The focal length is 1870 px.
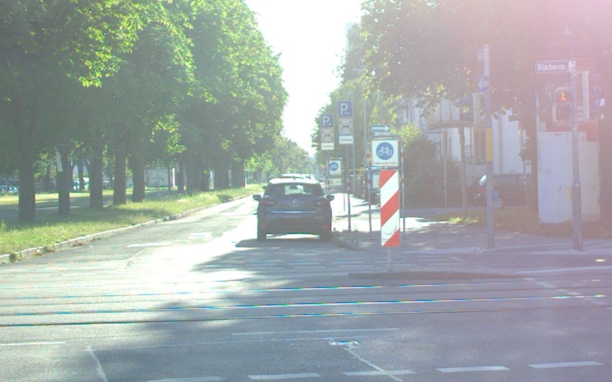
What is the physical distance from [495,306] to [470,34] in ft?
88.3

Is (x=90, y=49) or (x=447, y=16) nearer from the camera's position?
(x=447, y=16)

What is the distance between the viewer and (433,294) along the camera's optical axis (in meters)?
20.7

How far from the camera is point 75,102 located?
67.3 metres

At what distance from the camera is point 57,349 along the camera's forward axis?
51.0 ft

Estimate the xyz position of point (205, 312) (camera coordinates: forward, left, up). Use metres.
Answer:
(18.91, 1.02, -1.22)

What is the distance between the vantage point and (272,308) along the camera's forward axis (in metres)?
19.3

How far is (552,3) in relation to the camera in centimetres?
3691

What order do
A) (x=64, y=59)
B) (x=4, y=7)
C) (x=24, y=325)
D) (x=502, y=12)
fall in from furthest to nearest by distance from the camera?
1. (x=64, y=59)
2. (x=502, y=12)
3. (x=4, y=7)
4. (x=24, y=325)

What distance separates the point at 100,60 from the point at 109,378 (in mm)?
41931

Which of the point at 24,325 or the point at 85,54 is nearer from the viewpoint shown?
the point at 24,325

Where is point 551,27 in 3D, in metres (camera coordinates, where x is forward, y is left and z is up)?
(37.54, -4.96, 3.29)

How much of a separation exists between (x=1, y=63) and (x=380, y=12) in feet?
38.2

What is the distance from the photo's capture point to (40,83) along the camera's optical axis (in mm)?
60532

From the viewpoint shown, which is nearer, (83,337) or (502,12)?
(83,337)

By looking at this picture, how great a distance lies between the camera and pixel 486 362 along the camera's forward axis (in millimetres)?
14221

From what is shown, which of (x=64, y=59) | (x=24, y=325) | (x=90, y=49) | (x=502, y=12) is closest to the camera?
(x=24, y=325)

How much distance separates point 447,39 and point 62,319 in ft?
91.9

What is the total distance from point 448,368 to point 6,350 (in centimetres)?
395

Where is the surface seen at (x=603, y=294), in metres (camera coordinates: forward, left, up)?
(19.88, -3.19, -1.10)

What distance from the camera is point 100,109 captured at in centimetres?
6827

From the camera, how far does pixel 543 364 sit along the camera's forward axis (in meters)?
13.9

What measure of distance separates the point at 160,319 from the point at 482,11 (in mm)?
28694
